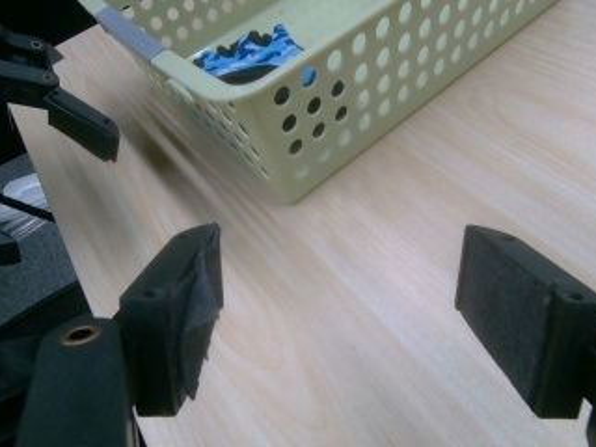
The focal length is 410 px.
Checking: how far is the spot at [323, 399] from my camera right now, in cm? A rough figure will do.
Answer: 17 centimetres
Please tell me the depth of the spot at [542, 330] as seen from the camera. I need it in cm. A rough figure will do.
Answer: 7 centimetres
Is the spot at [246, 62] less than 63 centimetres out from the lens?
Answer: yes
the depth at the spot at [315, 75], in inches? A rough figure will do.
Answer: 7 inches
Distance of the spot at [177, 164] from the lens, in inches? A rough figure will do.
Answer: 11 inches
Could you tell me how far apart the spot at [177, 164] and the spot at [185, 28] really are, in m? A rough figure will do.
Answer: 0.13 metres
